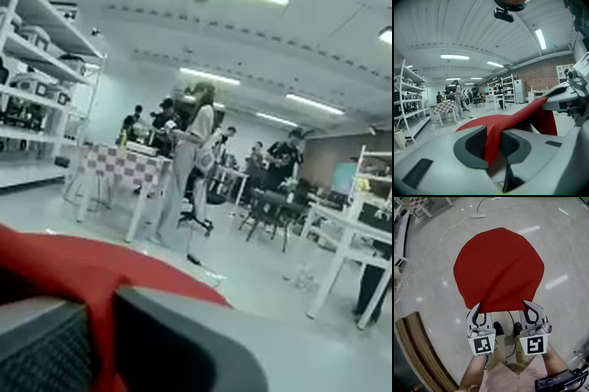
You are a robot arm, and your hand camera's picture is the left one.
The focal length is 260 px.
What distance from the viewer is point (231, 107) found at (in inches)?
198.03

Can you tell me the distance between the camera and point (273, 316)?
6.615ft

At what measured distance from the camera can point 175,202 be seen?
2652 millimetres

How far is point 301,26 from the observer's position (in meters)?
3.514

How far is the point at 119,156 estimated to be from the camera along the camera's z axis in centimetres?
228.8

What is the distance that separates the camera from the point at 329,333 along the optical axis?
6.541ft

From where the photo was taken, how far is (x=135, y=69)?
14.435 ft

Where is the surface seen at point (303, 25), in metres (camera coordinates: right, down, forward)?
(1.697, -2.342, 3.445)

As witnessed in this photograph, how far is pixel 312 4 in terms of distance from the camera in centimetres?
287.8

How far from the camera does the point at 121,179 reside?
7.672ft

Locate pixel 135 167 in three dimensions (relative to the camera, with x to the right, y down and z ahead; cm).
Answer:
(-52.8, -25.2, 231.2)
